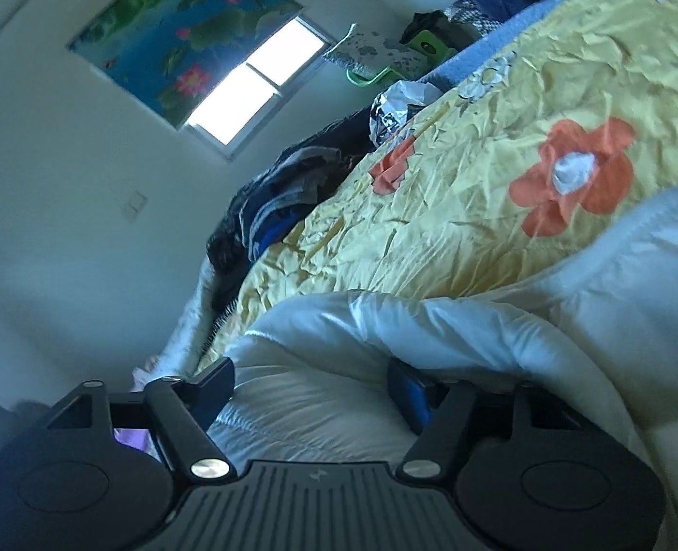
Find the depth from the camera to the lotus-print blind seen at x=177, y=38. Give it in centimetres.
178.0
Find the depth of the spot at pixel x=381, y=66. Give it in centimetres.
176.6
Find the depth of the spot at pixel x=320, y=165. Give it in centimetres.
73.1
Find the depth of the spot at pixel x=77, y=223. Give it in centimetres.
176.7
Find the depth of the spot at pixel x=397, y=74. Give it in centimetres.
171.0
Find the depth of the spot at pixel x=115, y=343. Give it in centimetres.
191.4
